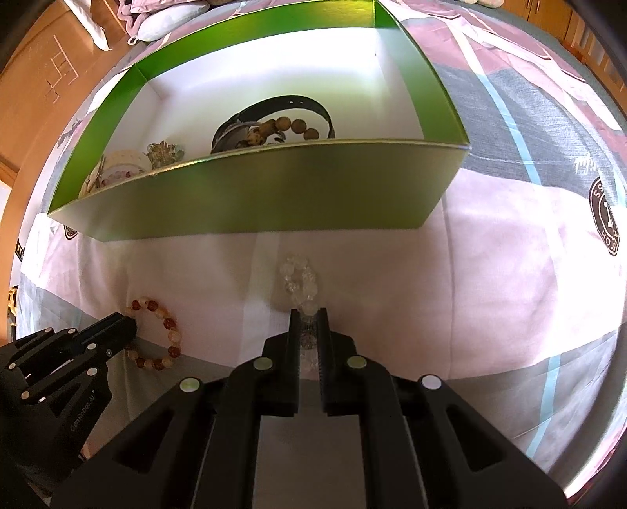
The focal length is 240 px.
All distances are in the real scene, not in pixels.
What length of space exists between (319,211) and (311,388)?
0.301ft

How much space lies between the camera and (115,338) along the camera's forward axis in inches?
4.49

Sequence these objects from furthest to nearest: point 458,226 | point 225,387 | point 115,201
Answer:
point 458,226
point 115,201
point 225,387

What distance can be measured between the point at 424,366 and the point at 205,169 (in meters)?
0.138

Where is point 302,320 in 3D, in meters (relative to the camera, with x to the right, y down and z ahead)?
(-0.004, 0.034, 0.124)

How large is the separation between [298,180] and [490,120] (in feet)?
0.638

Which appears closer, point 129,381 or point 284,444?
point 284,444

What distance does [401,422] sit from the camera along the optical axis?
48 mm

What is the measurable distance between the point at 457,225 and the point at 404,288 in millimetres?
53

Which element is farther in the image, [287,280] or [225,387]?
[287,280]

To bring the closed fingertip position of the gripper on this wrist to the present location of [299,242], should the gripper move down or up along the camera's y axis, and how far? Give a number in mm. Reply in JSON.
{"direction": "up", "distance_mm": 44}

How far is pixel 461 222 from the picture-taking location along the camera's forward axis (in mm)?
125

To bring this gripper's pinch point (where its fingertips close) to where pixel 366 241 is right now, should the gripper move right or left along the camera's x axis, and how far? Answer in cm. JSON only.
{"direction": "right", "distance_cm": 3.1}

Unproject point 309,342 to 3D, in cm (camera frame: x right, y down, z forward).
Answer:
(0.0, 4.5, 12.1)

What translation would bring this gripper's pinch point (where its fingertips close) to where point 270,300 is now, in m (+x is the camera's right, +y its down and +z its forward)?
(-0.022, -0.012, 0.002)

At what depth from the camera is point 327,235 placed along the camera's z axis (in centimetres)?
13.7

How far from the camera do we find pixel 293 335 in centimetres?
9.4

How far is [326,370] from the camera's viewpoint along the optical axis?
2.91 inches

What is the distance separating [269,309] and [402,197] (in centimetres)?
8.9

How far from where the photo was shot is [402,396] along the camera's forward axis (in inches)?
2.49

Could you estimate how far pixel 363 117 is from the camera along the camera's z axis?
0.515 ft

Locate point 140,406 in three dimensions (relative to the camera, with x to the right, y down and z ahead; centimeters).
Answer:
(-12.9, 11.4, 12.2)

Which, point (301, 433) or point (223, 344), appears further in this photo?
point (223, 344)

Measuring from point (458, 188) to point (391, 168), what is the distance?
87 mm

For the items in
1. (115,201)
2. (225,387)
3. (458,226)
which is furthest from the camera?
(458,226)

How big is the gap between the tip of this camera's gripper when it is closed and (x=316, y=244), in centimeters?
4.4

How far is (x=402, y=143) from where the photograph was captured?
2.53 inches
